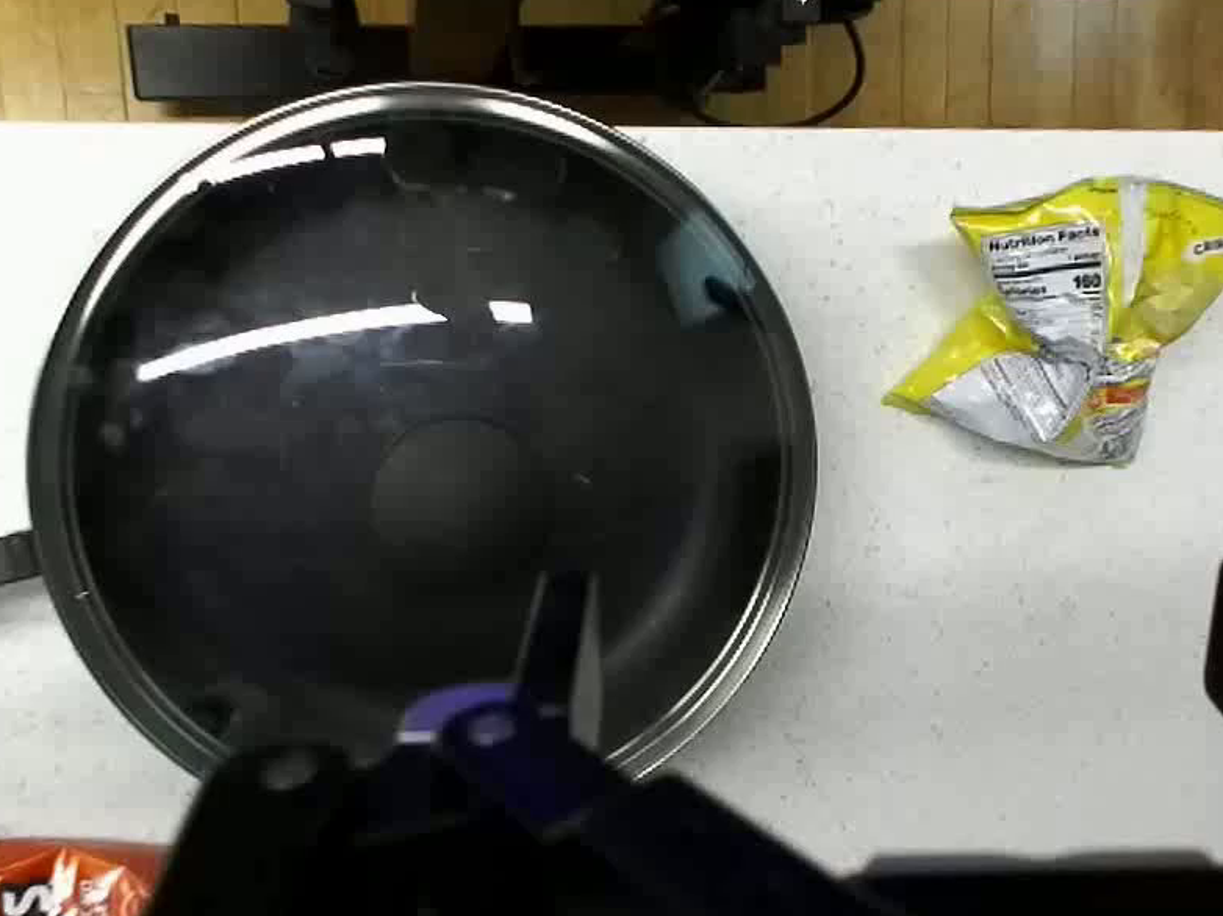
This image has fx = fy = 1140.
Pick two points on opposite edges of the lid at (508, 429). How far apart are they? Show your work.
True span ≈ 27.9 cm
Opposite edges: (30, 429), (815, 429)
Apparent span = 815 − 30 = 785 px
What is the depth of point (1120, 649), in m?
0.574
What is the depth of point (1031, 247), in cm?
45.7
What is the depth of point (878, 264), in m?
0.511
